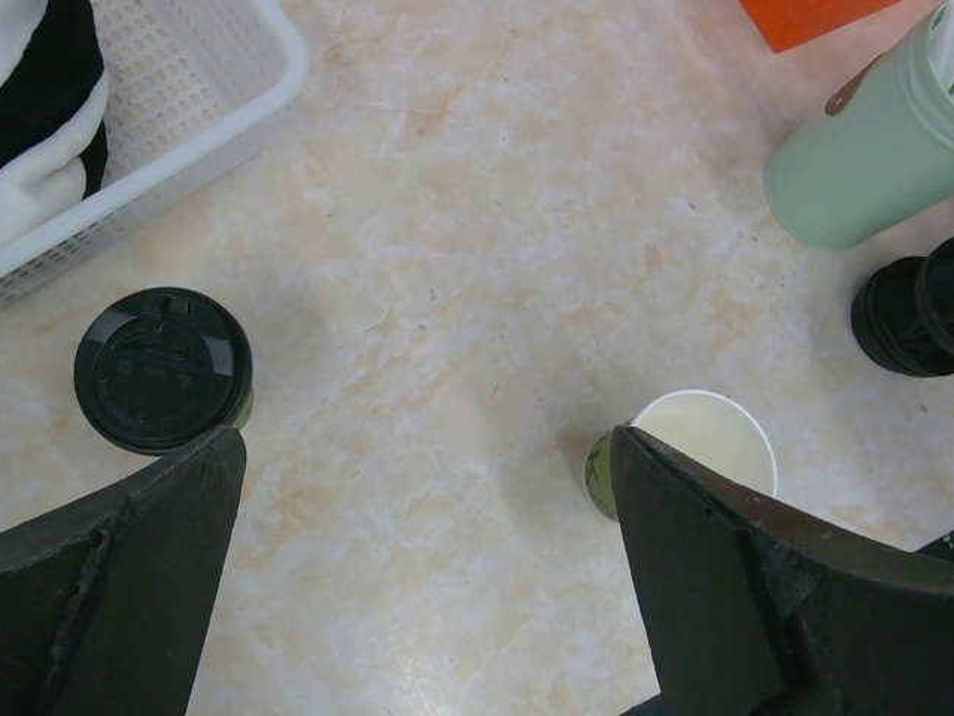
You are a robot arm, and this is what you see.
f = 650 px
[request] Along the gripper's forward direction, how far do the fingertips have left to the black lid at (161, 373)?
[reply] 124 mm
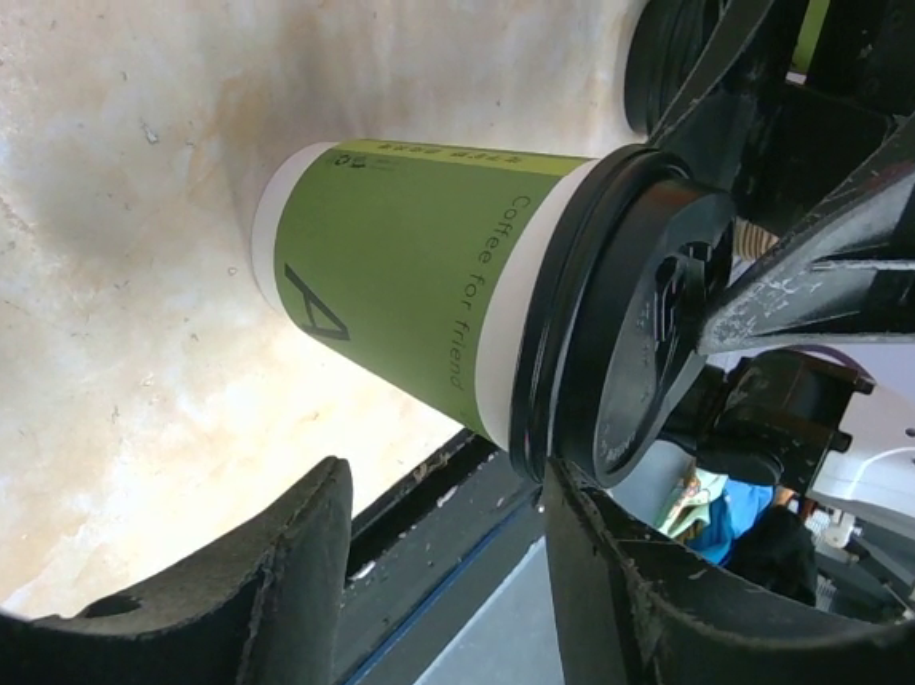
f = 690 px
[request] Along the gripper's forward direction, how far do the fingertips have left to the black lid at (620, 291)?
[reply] 22 mm
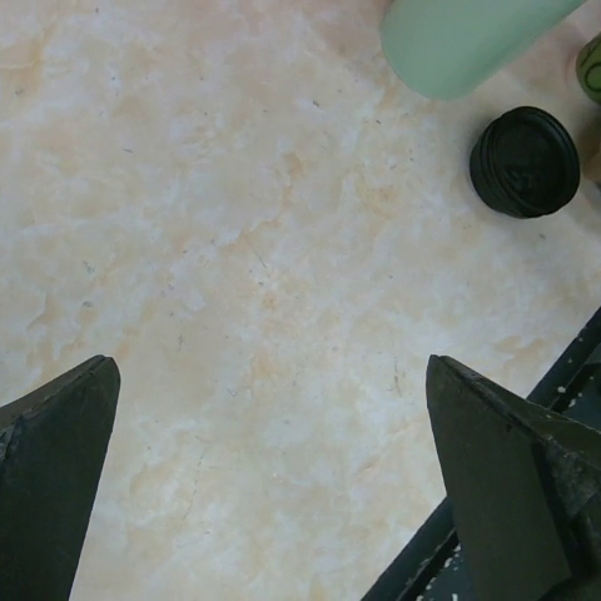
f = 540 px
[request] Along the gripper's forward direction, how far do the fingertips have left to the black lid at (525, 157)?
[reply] 313 mm
